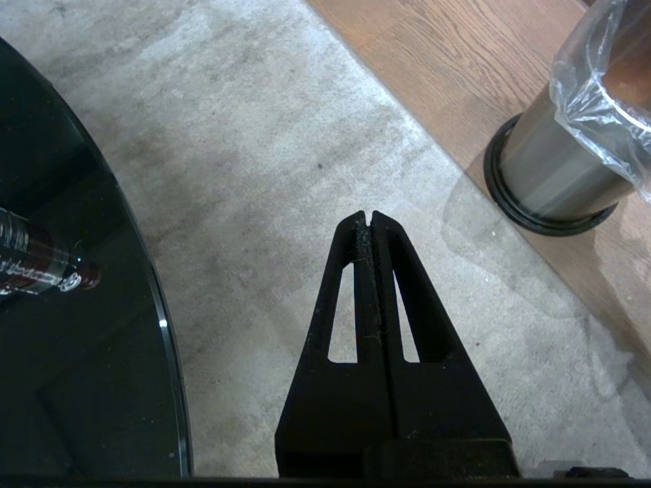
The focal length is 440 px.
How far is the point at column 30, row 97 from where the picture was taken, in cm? approx. 32.9cm
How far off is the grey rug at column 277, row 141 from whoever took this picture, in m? approx. 0.814m
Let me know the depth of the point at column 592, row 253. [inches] approx. 29.1in
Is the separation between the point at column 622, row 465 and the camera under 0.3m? no
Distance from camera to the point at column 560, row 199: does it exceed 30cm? yes
